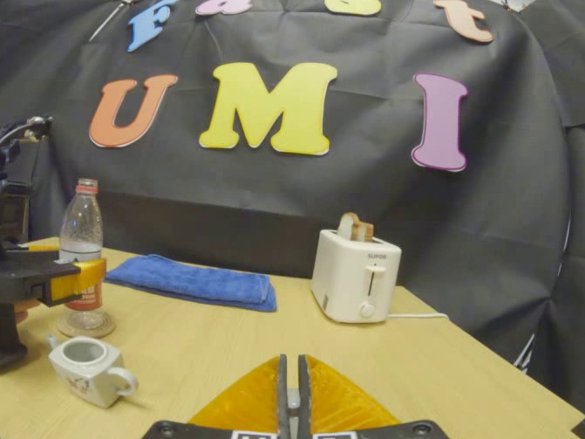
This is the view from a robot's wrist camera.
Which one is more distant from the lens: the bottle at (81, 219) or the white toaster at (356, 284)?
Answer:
I'd go with the white toaster.
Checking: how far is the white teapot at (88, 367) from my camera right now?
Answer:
Looks like 15 centimeters.
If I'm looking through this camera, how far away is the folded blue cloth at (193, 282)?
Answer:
55 centimeters or so.
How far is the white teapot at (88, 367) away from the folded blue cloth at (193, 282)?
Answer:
They're about 39 centimeters apart.
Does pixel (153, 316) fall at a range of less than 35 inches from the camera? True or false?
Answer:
true
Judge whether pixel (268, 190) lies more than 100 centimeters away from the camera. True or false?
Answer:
false
